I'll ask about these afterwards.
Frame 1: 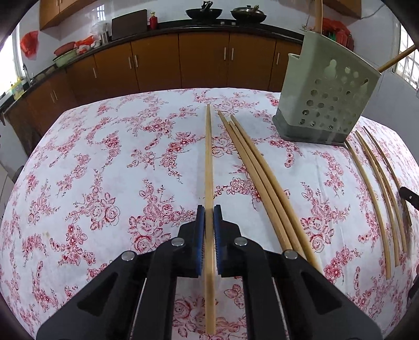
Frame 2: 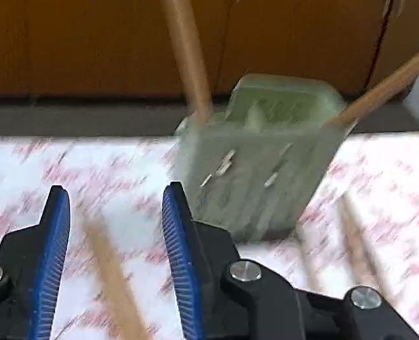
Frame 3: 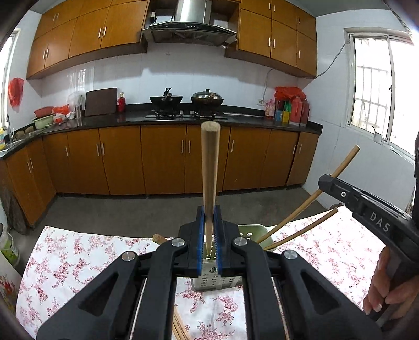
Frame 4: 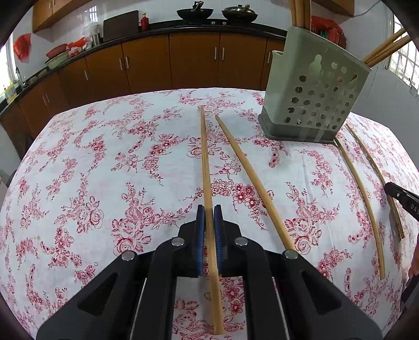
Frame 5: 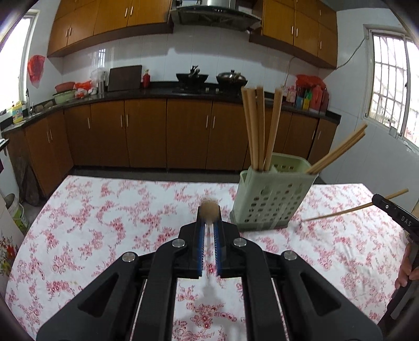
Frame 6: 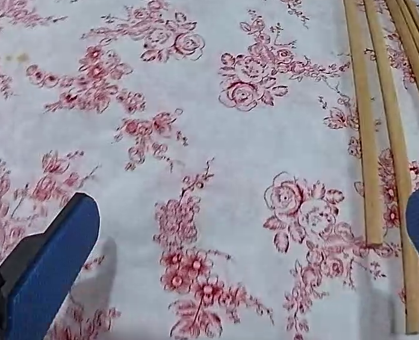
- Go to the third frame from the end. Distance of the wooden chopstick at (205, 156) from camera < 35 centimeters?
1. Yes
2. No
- 1. Yes
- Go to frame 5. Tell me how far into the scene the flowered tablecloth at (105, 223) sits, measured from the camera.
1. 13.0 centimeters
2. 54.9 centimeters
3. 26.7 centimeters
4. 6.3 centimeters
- 3. 26.7 centimeters
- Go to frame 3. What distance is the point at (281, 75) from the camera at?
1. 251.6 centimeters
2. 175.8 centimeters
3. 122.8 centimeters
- 2. 175.8 centimeters
